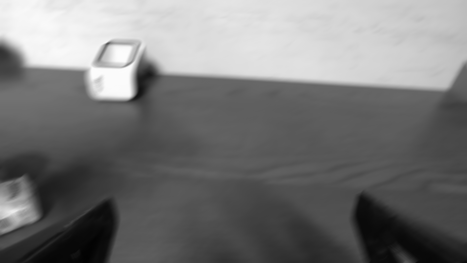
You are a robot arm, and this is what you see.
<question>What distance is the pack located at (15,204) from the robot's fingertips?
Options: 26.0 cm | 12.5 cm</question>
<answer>26.0 cm</answer>
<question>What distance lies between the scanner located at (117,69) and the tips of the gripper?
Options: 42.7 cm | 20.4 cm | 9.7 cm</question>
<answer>42.7 cm</answer>
